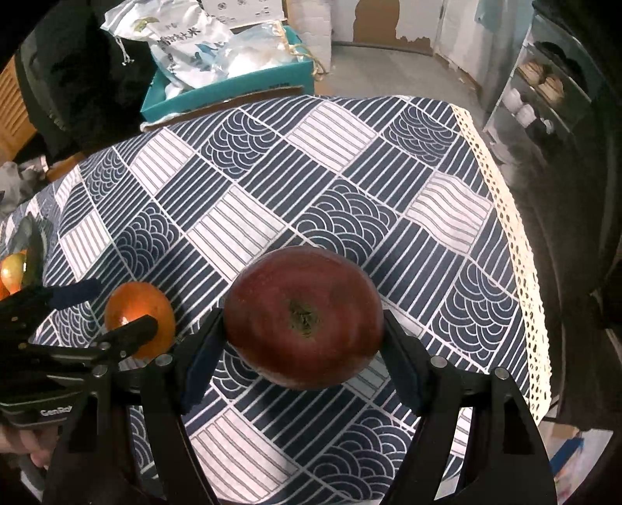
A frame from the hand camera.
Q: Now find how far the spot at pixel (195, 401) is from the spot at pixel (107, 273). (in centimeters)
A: 22.9 cm
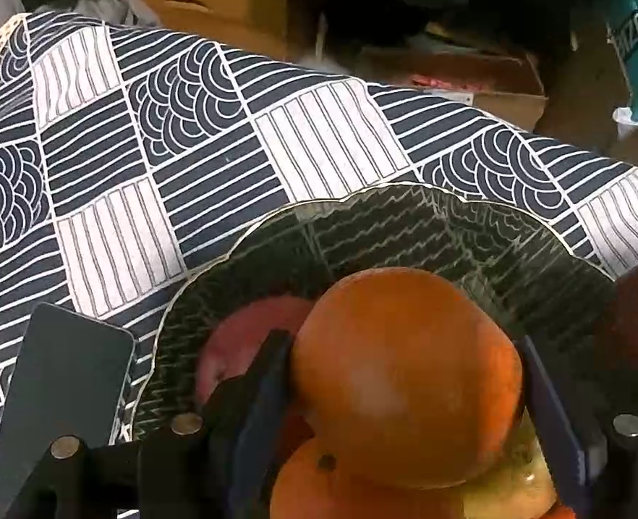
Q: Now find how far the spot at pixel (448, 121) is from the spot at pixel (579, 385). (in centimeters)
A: 21.9 cm
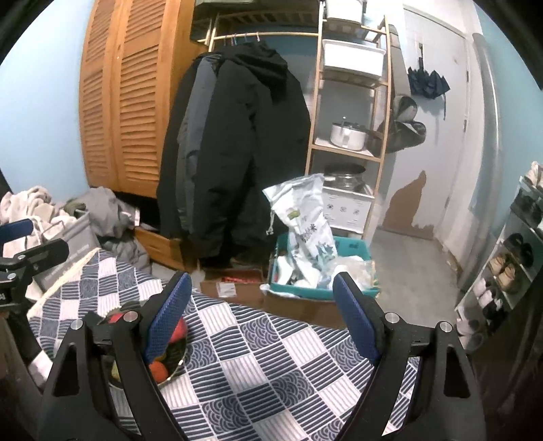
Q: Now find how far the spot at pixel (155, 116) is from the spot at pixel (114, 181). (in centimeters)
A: 47.0 cm
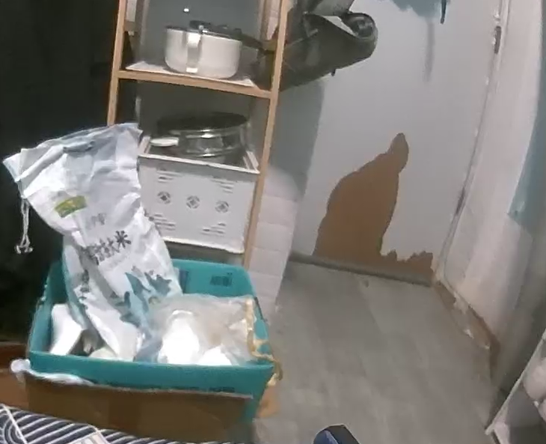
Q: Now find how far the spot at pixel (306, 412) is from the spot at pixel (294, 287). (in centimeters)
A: 61.9 cm
